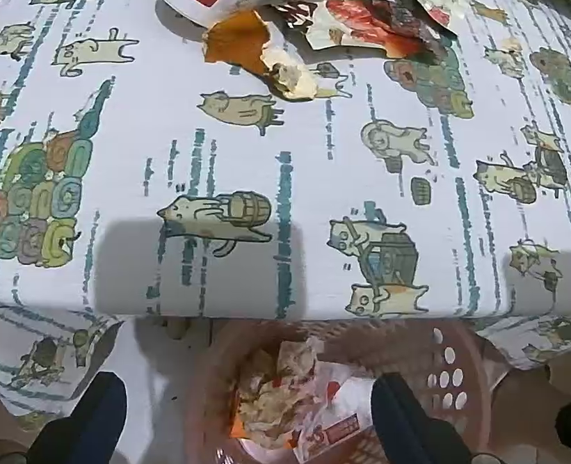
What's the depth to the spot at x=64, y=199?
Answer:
approximately 18.9 cm
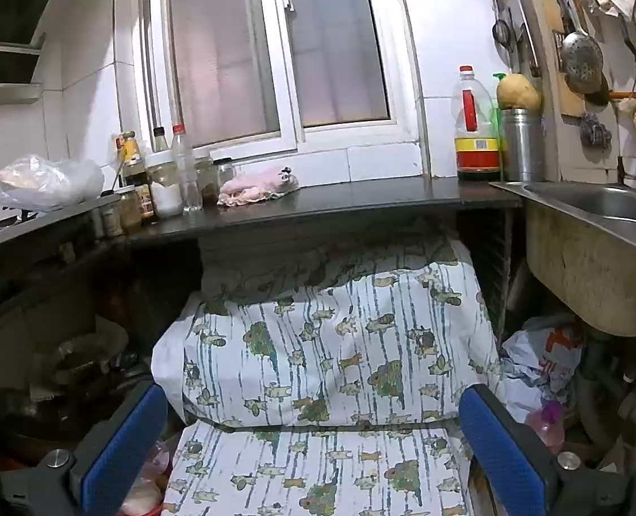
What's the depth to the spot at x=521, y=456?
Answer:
approximately 6.6 cm
